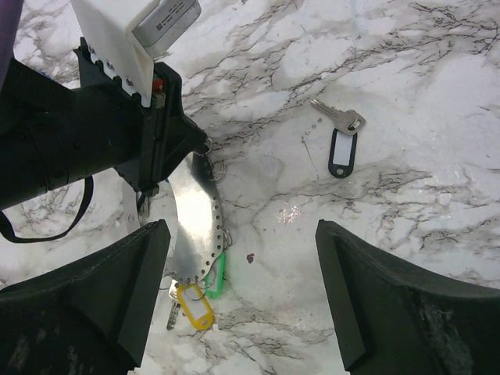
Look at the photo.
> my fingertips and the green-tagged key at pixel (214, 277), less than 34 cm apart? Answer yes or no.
yes
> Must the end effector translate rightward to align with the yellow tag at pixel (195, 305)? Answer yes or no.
no
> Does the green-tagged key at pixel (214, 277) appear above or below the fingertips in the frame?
below
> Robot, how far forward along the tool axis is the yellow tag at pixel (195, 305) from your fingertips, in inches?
1.1 in
